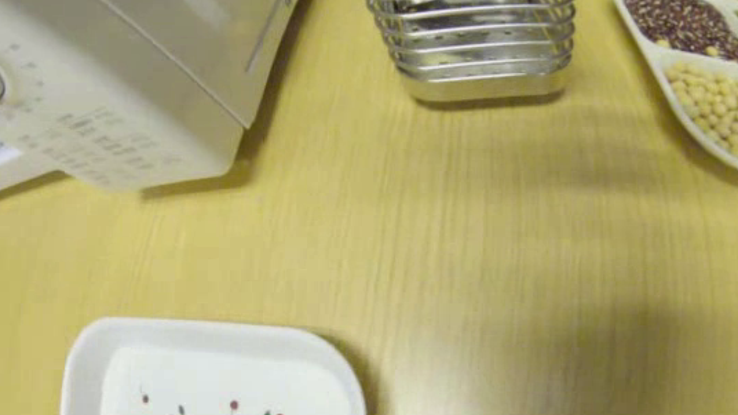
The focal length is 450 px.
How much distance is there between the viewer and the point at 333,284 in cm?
16.0

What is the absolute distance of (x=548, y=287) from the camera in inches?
5.43

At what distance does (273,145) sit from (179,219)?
0.197ft

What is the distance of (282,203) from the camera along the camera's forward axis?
18.5 cm

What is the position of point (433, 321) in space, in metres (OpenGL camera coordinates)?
(0.022, -0.043, -0.143)

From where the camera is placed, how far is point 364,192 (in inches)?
6.89

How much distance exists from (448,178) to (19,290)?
279 mm

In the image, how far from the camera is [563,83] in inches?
6.53

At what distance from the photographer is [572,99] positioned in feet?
0.556

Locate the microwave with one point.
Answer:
(68,25)

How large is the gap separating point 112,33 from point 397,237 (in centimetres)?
12.9

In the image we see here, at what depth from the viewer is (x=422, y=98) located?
0.183 m

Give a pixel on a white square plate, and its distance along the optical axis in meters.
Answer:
[192, 397], 0.149 meters

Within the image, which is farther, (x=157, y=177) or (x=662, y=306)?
(x=157, y=177)

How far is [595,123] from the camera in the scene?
0.162 meters

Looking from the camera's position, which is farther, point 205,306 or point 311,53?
point 311,53

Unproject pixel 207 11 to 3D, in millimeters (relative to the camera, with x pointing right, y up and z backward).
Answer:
(-62, 97, -160)

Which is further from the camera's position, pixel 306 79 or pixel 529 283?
pixel 306 79

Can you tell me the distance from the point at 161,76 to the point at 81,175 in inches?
3.25
